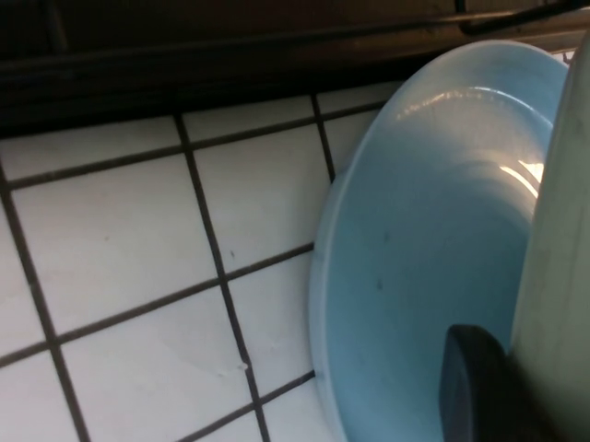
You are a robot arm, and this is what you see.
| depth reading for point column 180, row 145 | 0.195 metres |
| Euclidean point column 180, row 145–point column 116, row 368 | 0.077 metres |
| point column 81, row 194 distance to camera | 0.178 metres |
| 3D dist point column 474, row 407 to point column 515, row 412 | 0.006 metres |
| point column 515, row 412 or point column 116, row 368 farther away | Point column 116, row 368 |
